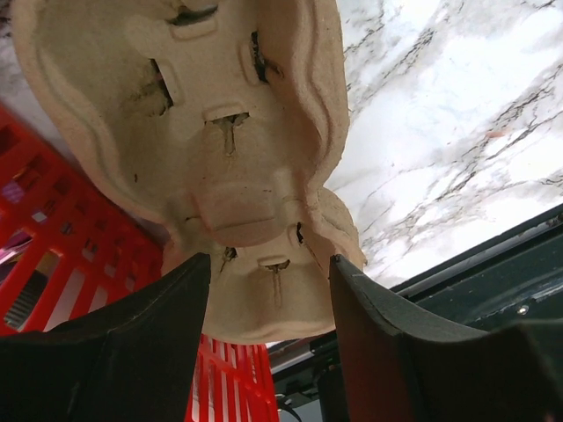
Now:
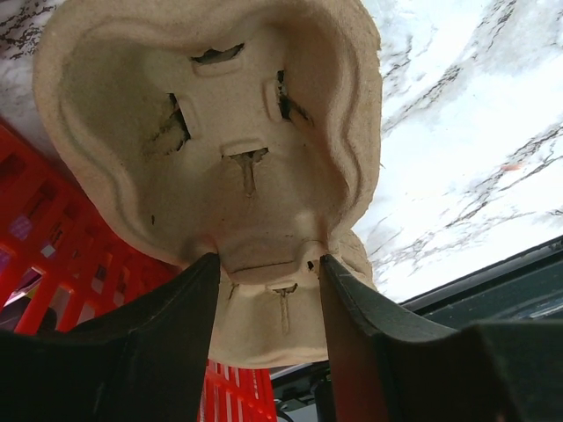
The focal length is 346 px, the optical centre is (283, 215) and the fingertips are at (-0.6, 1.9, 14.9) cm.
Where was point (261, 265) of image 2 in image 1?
[242, 222]
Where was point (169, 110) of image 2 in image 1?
[150, 75]
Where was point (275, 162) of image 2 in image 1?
[255, 125]
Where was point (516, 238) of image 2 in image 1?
[510, 211]
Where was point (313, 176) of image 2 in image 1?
[290, 136]
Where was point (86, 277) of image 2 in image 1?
[77, 245]
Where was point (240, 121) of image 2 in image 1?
[219, 85]
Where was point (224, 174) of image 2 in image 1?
[207, 138]
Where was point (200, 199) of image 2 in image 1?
[183, 163]
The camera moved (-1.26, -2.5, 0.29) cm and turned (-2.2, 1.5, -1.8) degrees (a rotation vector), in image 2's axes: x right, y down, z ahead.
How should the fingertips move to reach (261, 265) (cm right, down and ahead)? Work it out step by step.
Same point in image 1: (242, 222)
Lens distortion: small
With the camera's turn undone = (242, 222) rotated by (2.2, -1.5, 1.8) degrees = (233, 207)
Shift in y = 207 − 265 = -58 px
Pixels from centre = 207 − 215 = -8 px
Depth = (focal length × move down − pixels from centre × move ahead) / shift = (346 × (-2.5) − (-8) × 0.29) / (-58) = (-865 − (-2.32)) / (-58) = -862.68 / (-58) = 14.9 cm
Right of the camera = (x − centre x) × depth / focal length = (261 − 283) × 14.9 / 346 = -0.9 cm
Down from the camera = (y − centre y) × depth / focal length = (265 − 215) × 14.9 / 346 = 2.2 cm
Offset = (right, down, depth) − fingertips = (-0.9, 2.2, 14.9) − (-0.6, 1.9, 14.9) = (-0.3, 0.3, 0.0) cm
Between the fingers? yes
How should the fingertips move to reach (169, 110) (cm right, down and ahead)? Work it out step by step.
Same point in image 1: (150, 75)
Lens distortion: small
With the camera's turn undone = (150, 75) rotated by (2.2, -1.5, 1.8) degrees = (142, 53)
Shift in y = 53 − 110 = -57 px
Pixels from centre = 53 − 215 = -162 px
Depth = (focal length × move down − pixels from centre × move ahead) / shift = (346 × (-2.5) − (-162) × 0.29) / (-57) = (-865 − (-46.98)) / (-57) = -818.02 / (-57) = 14.4 cm
Right of the camera = (x − centre x) × depth / focal length = (169 − 283) × 14.4 / 346 = -4.7 cm
Down from the camera = (y − centre y) × depth / focal length = (110 − 215) × 14.4 / 346 = -4.4 cm
Offset = (right, down, depth) − fingertips = (-4.7, -4.4, 14.4) − (-0.6, 1.9, 14.9) = (-4.1, -6.3, -0.5) cm
Between the fingers? no
